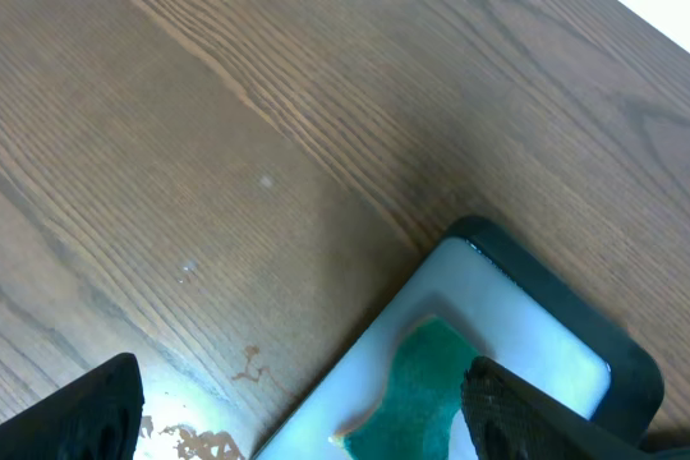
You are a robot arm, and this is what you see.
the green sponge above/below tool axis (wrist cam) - Down by 17.0 centimeters.
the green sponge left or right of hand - Right.
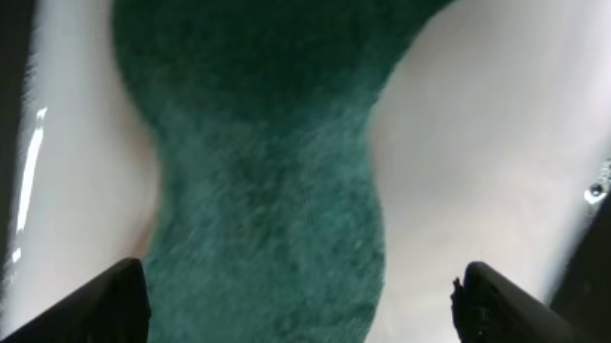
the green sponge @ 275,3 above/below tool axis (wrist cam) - Up by 5.0 centimeters.
